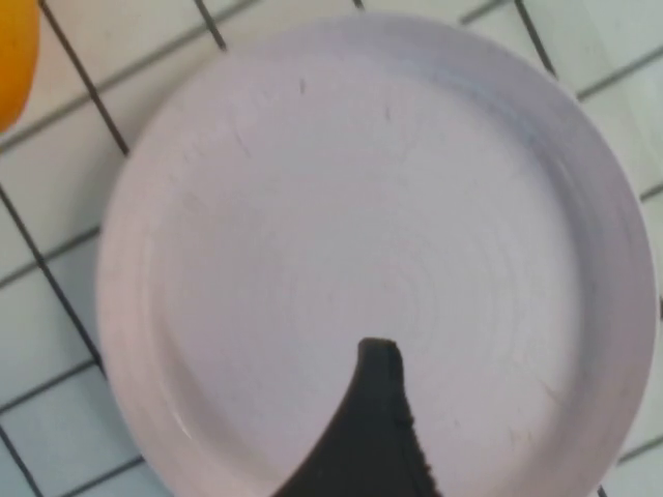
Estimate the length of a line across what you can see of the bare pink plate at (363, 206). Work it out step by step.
Real span ≈ 19.8 cm
Edge pixels: (99, 255), (650, 255)
Apparent span = 650 − 99 = 551 px
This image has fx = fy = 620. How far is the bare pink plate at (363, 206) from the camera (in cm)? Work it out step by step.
Distance from the camera = focal length × real span / apparent span = 620 × 19.8 / 551 = 22.3 cm
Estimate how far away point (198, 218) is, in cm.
23.8
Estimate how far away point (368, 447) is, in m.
0.079
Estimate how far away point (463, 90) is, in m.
0.225
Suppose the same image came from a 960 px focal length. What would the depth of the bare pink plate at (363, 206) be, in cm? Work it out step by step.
Distance from the camera = focal length × real span / apparent span = 960 × 19.8 / 551 = 34.5 cm
